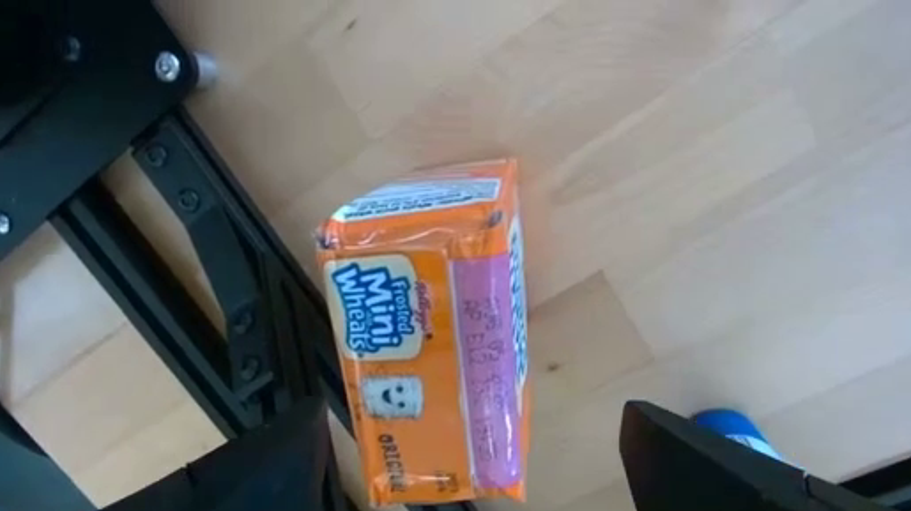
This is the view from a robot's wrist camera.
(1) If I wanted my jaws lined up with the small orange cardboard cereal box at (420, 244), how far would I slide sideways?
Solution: Left 0.4in.
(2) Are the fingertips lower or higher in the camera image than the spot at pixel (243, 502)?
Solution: Higher.
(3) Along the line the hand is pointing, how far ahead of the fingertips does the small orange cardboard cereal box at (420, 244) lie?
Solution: 0.5in.
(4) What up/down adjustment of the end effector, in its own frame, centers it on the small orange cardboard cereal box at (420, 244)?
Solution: Up 1.2in.
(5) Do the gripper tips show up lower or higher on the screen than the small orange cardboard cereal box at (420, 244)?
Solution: Lower.
